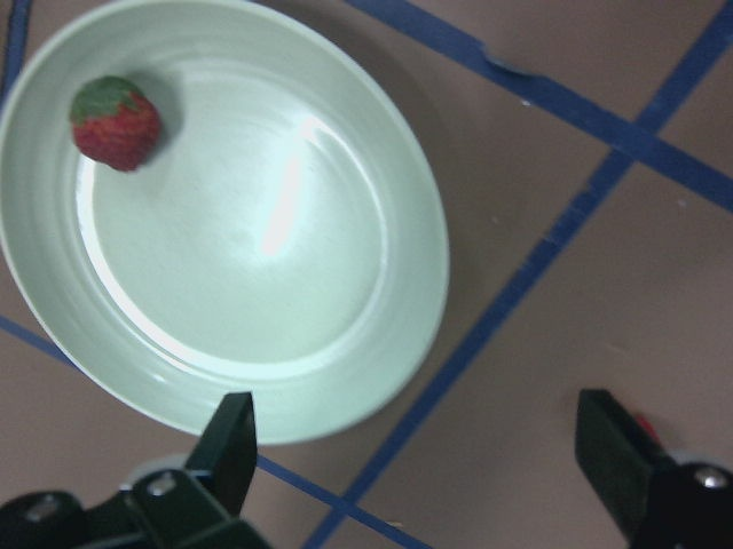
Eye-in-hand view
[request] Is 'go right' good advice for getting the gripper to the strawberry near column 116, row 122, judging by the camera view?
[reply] No.
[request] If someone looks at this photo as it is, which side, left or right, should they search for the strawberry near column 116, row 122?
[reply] Left.
